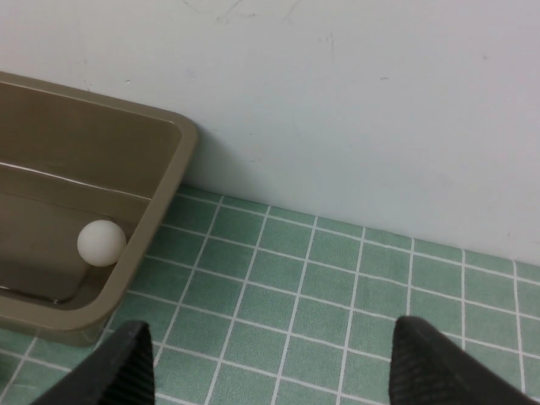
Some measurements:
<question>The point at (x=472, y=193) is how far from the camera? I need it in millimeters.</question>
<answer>498</answer>
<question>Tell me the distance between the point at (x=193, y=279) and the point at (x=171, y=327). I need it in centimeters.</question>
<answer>5.2</answer>
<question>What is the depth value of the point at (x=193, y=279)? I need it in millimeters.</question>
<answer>489</answer>
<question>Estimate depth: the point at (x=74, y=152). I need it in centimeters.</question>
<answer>53.3</answer>
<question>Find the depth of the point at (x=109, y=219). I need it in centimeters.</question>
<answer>52.4</answer>
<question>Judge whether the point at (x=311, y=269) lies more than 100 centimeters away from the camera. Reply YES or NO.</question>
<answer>NO</answer>
